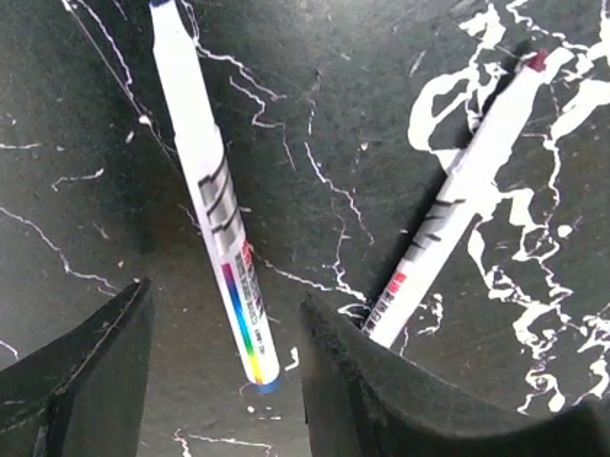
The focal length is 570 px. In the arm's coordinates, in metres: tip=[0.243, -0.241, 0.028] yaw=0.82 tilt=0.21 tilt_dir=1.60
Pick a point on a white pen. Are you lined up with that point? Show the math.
White pen: pixel (202, 157)
Spot straight below the gripper: (221, 289)
Gap right in the image ≈ -0.004 m
Gap up in the image ≈ 0.040 m
Image right, in the arm's axes = (cos(yaw), sin(yaw)) = (cos(0.82), sin(0.82)) = (0.682, 0.731)
Image up, in the arm's axes = (-sin(yaw), cos(yaw)) = (-0.731, 0.682)
Move = gap right × image right + gap up × image up = -0.004 × (0.682, 0.731) + 0.040 × (-0.731, 0.682) = (-0.032, 0.024) m
Goal = tip + move = (0.243, -0.241) + (-0.032, 0.024) = (0.211, -0.217) m
Distance to move = √((-0.032)² + 0.024²) = 0.040 m
Lined up (within 0.02 m)? 0.040 ≥ 0.02, so no
